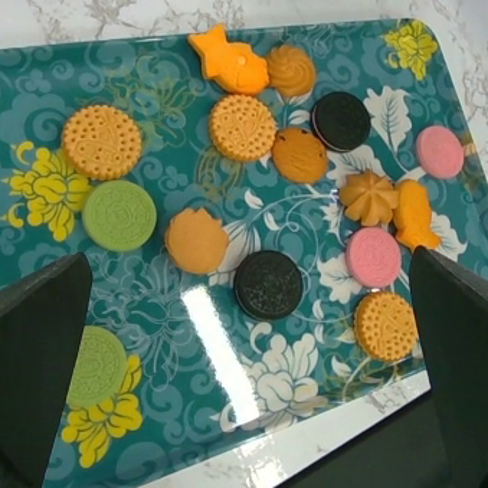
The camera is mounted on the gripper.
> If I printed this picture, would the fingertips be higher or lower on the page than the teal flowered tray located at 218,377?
Higher
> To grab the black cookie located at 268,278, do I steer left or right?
right
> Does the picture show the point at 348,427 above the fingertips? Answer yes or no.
No
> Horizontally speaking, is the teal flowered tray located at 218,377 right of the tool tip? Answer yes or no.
No
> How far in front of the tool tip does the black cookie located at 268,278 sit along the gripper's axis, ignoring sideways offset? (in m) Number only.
0.109
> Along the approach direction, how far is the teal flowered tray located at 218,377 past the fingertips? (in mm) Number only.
54
